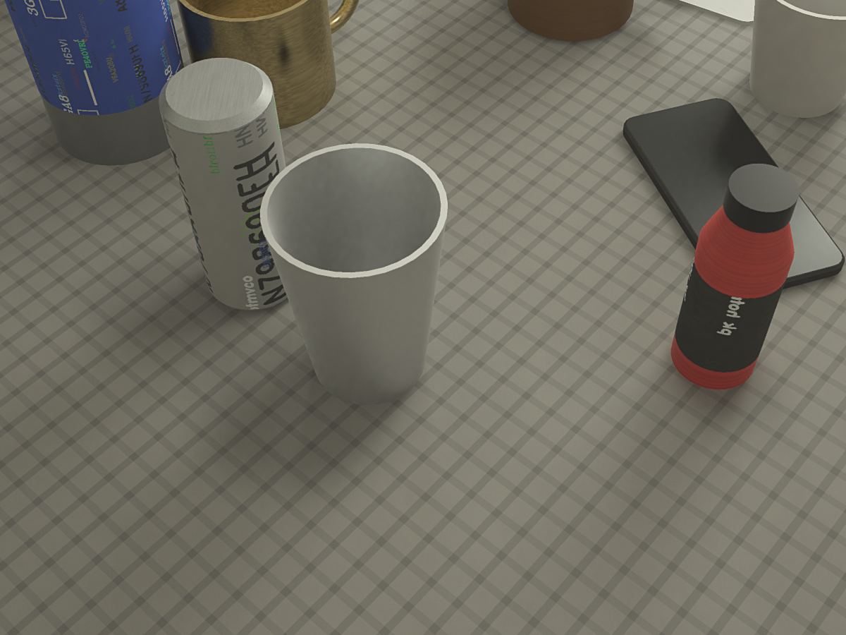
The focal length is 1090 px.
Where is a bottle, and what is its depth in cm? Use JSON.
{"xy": [736, 279], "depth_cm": 48.9}
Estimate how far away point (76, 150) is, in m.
0.667
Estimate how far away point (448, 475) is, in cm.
52.6
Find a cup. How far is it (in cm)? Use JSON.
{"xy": [355, 233], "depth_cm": 54.4}
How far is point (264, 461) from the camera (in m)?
0.533
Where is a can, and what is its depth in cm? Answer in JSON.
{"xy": [227, 173], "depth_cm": 51.0}
